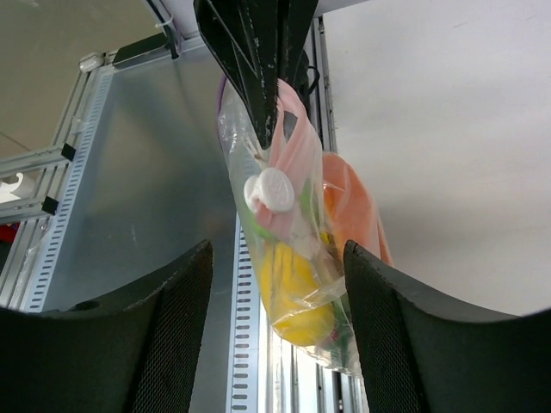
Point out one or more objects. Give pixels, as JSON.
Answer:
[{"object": "bag", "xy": [293, 259]}, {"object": "slider", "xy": [269, 190]}]

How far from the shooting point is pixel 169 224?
1.792 feet

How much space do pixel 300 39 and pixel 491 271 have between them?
0.34 meters

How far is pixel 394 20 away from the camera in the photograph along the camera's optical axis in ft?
1.93

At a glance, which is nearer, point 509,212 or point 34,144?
point 509,212

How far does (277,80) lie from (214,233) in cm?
36.6

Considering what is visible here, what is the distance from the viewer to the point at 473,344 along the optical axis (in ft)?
0.17

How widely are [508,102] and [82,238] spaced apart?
70.5cm

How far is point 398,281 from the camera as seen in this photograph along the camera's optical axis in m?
0.10

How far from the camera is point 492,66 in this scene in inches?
19.13

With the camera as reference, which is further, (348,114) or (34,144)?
(34,144)

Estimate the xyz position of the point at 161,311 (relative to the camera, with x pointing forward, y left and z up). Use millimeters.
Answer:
(88, 31, -27)

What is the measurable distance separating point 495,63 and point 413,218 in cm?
27.4

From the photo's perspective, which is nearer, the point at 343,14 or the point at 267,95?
the point at 267,95

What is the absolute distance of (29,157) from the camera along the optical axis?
2.249 feet

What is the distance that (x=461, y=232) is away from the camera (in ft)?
1.33

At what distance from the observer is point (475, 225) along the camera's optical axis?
15.85 inches

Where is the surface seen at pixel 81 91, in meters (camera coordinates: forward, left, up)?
(0.760, 0.452, 0.266)
